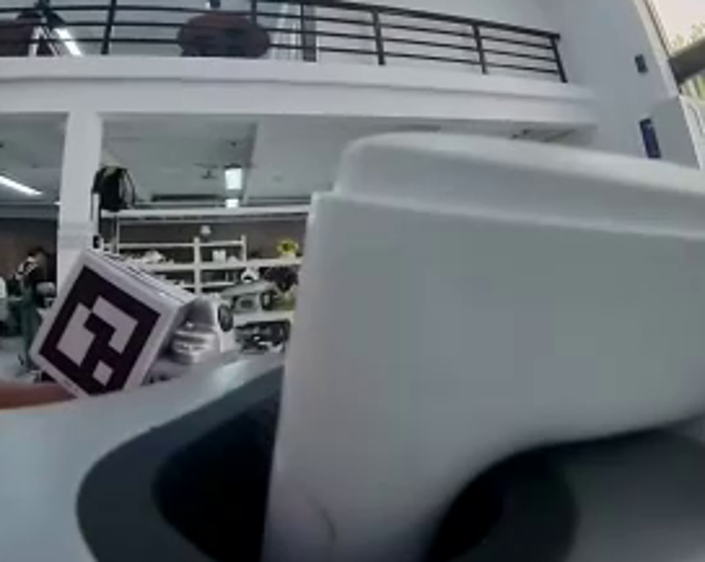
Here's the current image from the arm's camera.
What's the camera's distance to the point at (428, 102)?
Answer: roughly 3.28m
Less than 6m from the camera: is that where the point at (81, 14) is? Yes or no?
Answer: yes
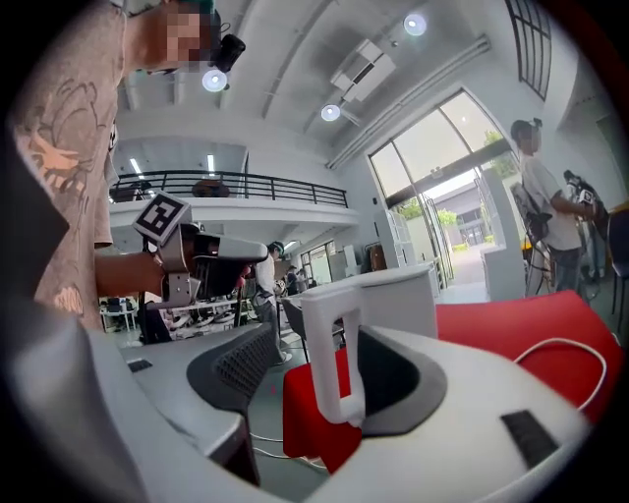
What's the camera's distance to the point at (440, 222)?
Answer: roughly 2.97m
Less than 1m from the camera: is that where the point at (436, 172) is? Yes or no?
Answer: no
